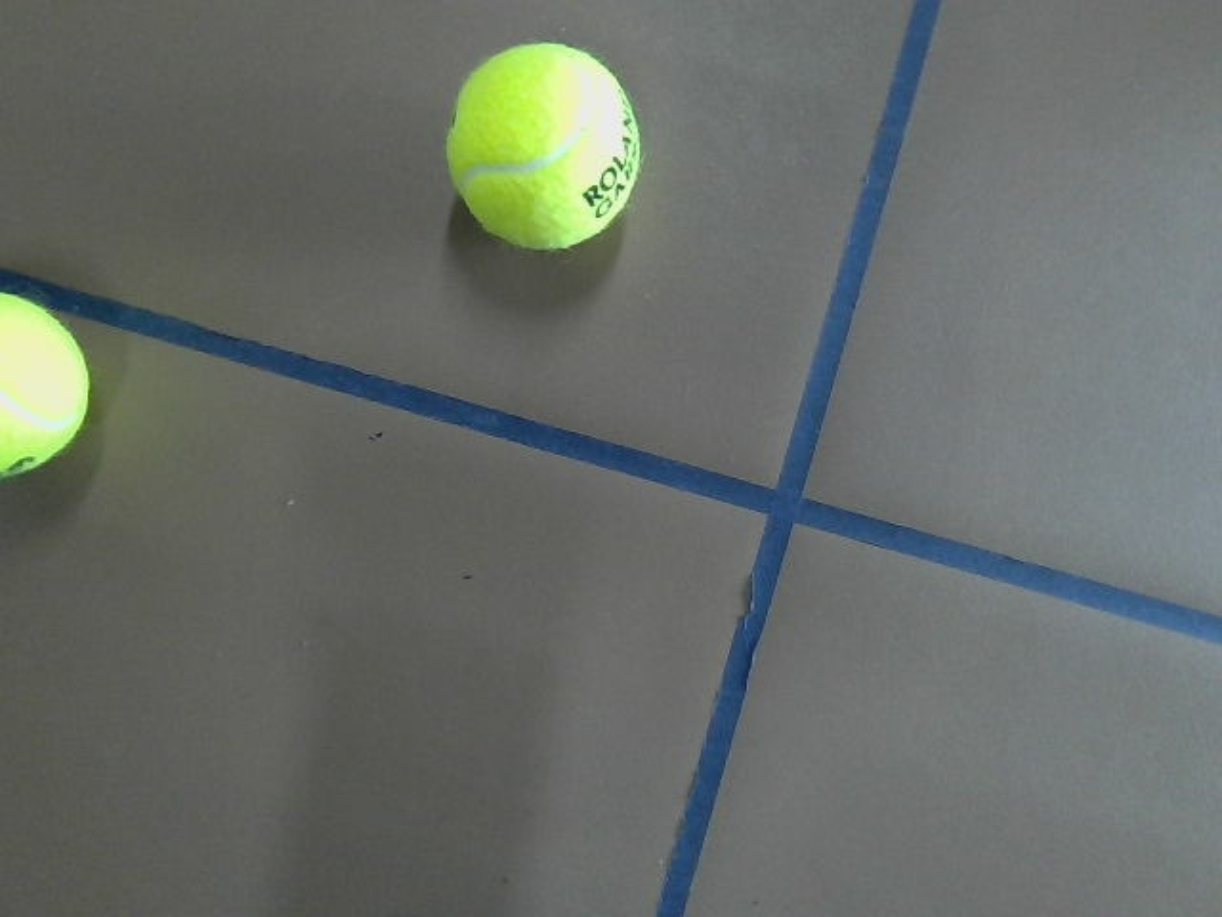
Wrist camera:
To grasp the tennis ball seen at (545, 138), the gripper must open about 0.06 metres.
